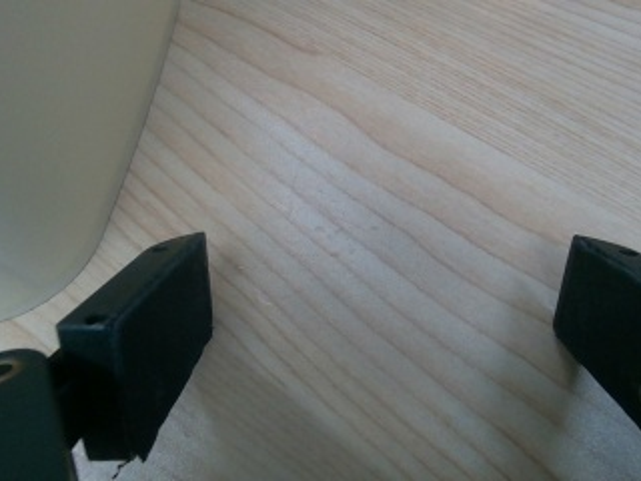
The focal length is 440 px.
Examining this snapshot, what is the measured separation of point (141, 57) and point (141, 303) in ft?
0.31

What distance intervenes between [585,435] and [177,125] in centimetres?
13.5

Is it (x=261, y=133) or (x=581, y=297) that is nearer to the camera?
(x=581, y=297)

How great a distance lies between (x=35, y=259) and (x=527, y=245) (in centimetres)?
12.3

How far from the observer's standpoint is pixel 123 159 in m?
0.13

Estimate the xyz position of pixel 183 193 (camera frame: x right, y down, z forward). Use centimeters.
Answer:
(-3.8, -1.3, 12.3)

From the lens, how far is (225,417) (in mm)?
96

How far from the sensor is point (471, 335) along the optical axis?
0.10m

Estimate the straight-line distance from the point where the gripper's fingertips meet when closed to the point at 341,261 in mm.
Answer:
8

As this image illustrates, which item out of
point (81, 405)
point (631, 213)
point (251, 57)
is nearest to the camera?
point (81, 405)

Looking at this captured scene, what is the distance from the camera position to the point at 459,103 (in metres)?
0.13

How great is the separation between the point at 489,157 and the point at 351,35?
6.6cm

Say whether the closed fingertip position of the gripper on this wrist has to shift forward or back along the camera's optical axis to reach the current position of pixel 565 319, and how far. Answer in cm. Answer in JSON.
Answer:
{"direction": "back", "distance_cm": 1.8}

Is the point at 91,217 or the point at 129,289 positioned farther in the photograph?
the point at 91,217

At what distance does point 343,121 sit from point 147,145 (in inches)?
2.34

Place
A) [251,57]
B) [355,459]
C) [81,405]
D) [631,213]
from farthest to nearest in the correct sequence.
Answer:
[251,57], [631,213], [355,459], [81,405]

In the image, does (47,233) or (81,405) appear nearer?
(81,405)

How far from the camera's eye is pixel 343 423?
9.4 centimetres

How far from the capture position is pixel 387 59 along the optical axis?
0.473 feet

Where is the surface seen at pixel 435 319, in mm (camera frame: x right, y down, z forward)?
(28, 19, 103)

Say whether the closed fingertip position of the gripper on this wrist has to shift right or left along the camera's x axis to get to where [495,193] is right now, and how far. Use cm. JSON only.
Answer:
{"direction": "right", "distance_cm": 3.5}

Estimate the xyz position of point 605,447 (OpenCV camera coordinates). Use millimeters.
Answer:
(60, 44, 89)

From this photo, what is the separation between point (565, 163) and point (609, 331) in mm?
65

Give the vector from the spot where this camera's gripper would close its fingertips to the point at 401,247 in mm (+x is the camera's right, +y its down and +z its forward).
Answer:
(7, -5, 0)

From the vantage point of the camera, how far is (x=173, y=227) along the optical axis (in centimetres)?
11.9

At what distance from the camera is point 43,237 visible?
108 millimetres

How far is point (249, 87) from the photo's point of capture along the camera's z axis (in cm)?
14.1
